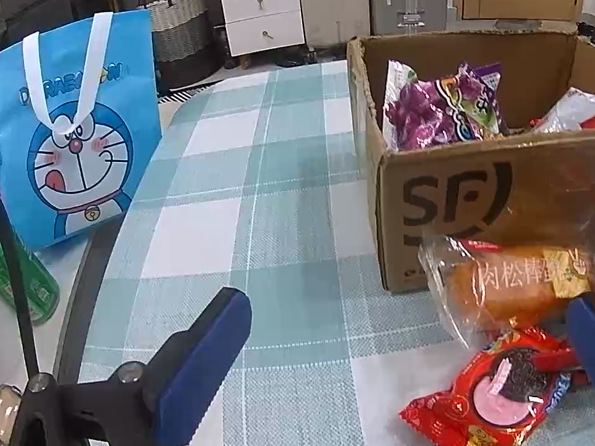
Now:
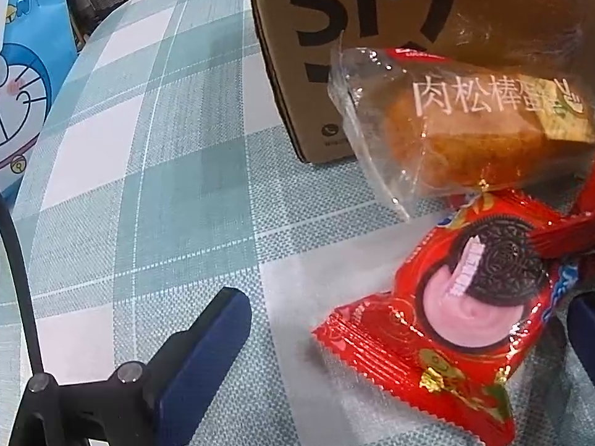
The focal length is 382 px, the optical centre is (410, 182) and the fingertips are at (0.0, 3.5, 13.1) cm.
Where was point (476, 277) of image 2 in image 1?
[505, 384]
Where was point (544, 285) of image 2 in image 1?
[545, 390]
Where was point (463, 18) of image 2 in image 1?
[511, 211]
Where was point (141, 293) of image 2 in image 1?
[250, 366]
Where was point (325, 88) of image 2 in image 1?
[415, 253]
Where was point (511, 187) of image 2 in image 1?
[530, 324]
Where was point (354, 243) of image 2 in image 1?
[420, 351]
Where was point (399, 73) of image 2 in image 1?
[469, 260]
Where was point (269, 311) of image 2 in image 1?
[356, 391]
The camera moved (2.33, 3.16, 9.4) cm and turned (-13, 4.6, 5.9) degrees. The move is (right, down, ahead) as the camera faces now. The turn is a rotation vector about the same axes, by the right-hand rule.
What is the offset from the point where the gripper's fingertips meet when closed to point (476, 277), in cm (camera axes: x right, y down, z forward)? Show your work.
Same point in image 1: (505, 384)
Lens distortion: too large to triangulate
Depth by eye ≈ 14.1 cm
Right of the camera = (x − centre x) × depth / focal length = (476 − 410) × 14.1 / 382 = 2.4 cm
Down from the camera = (y − centre y) × depth / focal length = (277 − 182) × 14.1 / 382 = 3.5 cm
Offset = (right, down, depth) − fingertips = (2.4, 3.5, 14.1) − (0.0, 3.5, 13.1) = (2.4, 0.0, 1.0) cm
Is that point where the fingertips would close? maybe
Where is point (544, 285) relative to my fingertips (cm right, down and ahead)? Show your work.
Same point in image 1: (545, 390)
Lens distortion: too large to triangulate
Depth by eye ≈ 13.8 cm
Right of the camera ≈ 5.2 cm
Down from the camera ≈ 4.0 cm
Offset = (right, down, depth) − fingertips = (5.2, 4.0, 13.8) − (0.0, 3.5, 13.1) = (5.2, 0.5, 0.7) cm
Is that point where the fingertips would close? no
